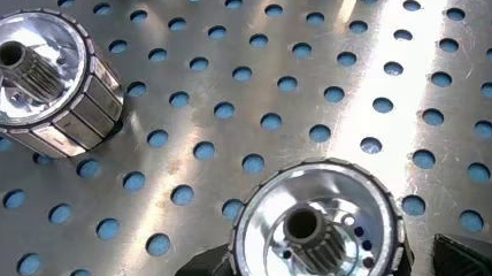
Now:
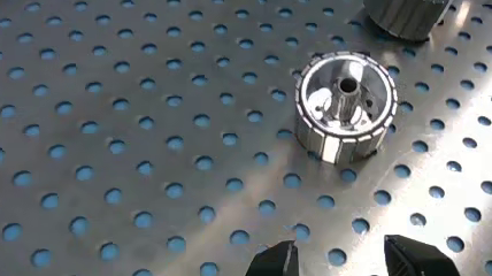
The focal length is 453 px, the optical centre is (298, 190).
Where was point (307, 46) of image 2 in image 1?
hidden
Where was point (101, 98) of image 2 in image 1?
out of view
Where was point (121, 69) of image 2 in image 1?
out of view
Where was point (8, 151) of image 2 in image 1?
out of view
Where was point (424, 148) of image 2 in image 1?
[188, 98]
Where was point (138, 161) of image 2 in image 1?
out of view
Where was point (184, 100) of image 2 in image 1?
out of view
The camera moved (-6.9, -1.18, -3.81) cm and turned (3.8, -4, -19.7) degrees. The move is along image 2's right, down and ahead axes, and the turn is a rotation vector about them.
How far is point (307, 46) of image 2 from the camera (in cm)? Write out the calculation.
Match in image 1: hidden, so can't triangulate
Depth ~ 21.5 cm
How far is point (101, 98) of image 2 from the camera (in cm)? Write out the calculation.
Match in image 1: out of view, so can't triangulate
Depth ~ 18.8 cm
